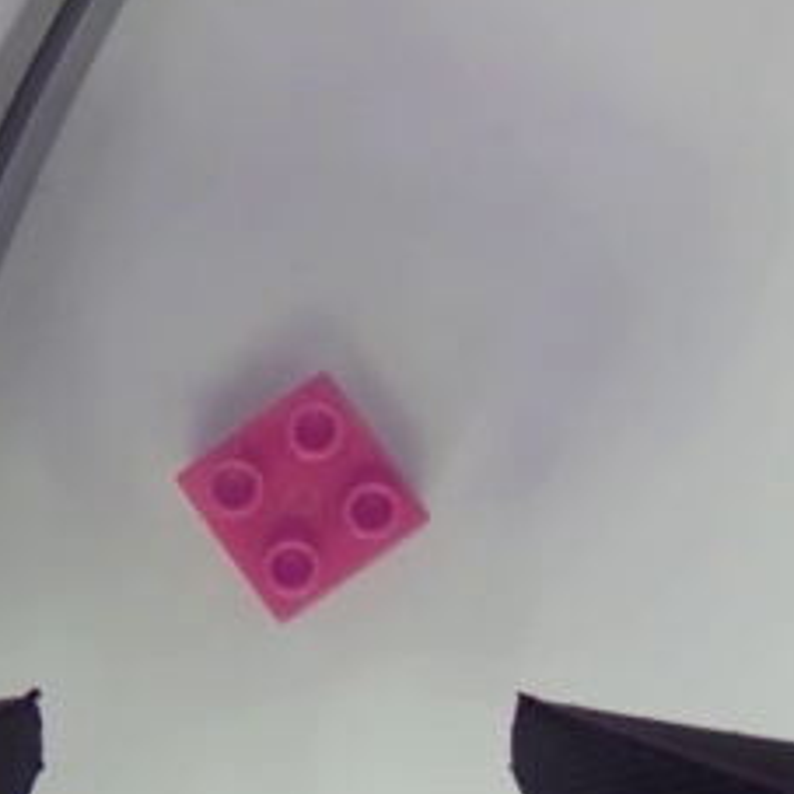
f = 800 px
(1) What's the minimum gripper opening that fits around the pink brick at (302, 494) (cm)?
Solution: 3 centimeters
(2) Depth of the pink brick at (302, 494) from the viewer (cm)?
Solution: 13 centimeters
